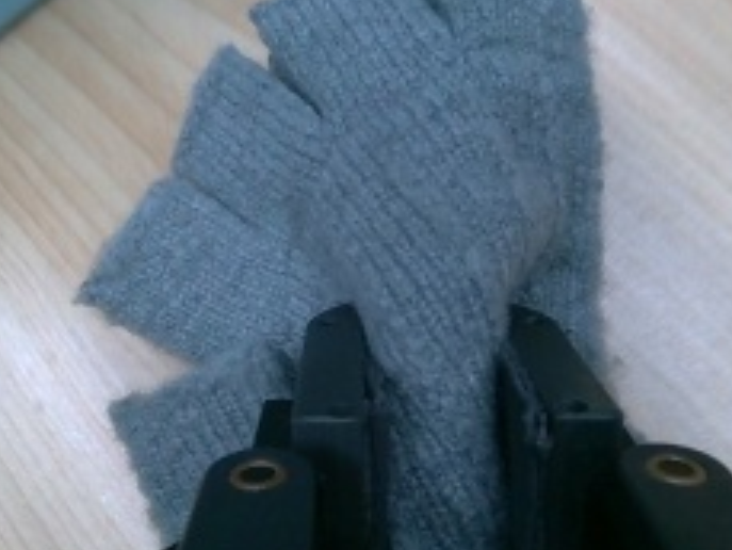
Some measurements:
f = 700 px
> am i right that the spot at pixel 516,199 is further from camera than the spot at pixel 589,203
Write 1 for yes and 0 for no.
0
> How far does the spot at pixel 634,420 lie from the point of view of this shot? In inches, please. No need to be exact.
6
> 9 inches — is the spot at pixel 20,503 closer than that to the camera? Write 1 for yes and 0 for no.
1
